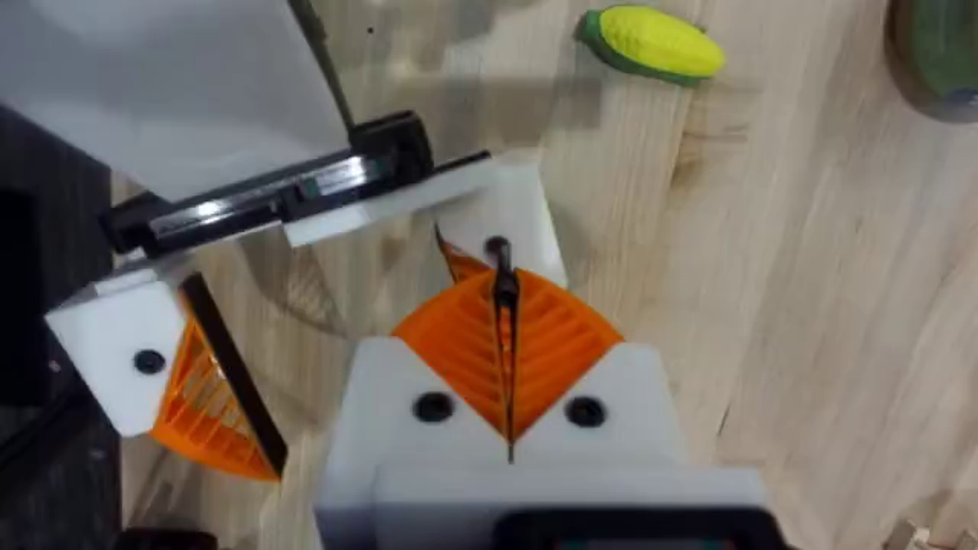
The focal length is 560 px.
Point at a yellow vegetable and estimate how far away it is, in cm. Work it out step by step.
Pixel: (650, 43)
Endpoints: (578, 25), (725, 59)
Size in the image = √((725 - 578)² + (59 - 25)²) = 151 px
True size ≈ 9.2 cm
Distance = focal length · true size / size in the image = 560 · 9.2 / 151 = 34.1 cm
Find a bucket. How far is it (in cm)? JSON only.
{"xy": [940, 55], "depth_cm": 32.7}
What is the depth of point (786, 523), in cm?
47.7
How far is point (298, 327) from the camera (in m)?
0.389
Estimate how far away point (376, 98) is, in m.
0.350
